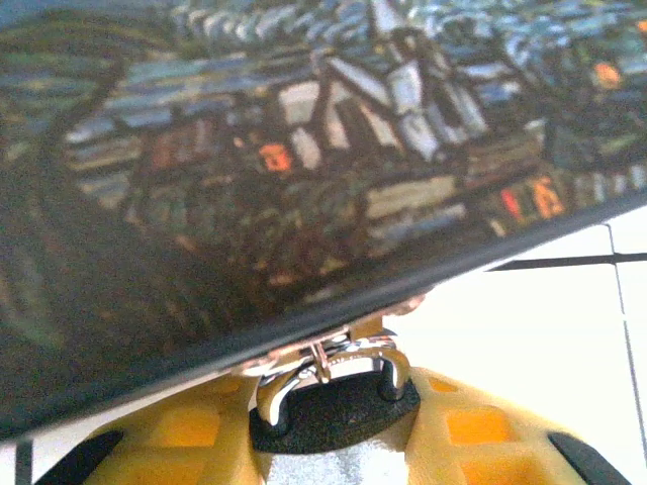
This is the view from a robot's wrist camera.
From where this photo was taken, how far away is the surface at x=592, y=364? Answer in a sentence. From the viewpoint of this photo, the surface at x=592, y=364 is 14 cm away.
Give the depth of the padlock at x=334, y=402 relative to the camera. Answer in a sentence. The camera's distance to the padlock at x=334, y=402 comes out to 7 cm.
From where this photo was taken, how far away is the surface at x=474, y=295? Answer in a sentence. Looking through the camera, the surface at x=474, y=295 is about 14 cm away.
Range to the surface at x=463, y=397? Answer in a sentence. The estimated depth of the surface at x=463, y=397 from the camera is 8 cm.
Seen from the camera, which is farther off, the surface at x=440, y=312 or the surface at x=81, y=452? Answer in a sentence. Depth comparison of the surface at x=440, y=312 and the surface at x=81, y=452: the farther is the surface at x=440, y=312.
